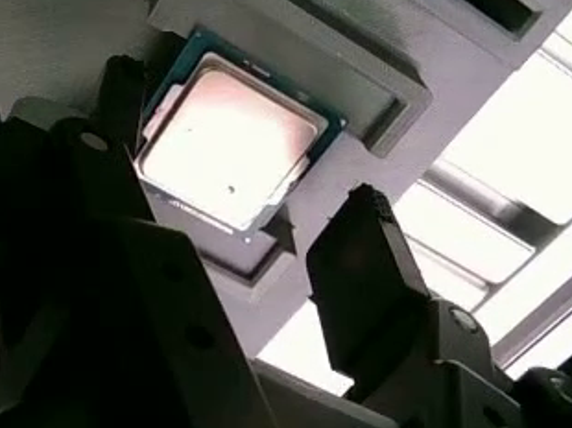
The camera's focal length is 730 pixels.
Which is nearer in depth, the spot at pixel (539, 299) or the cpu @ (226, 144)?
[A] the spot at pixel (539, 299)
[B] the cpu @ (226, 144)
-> B
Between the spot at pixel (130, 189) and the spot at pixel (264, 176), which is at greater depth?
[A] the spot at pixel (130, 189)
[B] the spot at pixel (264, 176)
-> B
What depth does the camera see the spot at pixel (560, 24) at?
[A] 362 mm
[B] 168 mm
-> B
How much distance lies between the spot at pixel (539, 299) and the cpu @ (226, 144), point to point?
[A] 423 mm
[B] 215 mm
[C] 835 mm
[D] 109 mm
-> D
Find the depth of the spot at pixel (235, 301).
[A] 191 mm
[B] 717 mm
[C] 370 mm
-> A
